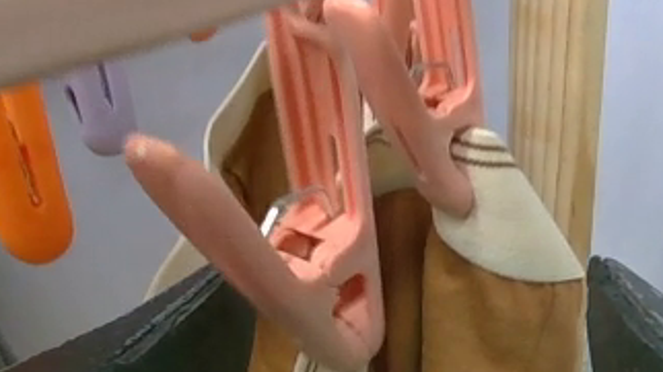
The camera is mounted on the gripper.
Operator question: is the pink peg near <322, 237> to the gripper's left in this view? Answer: Yes
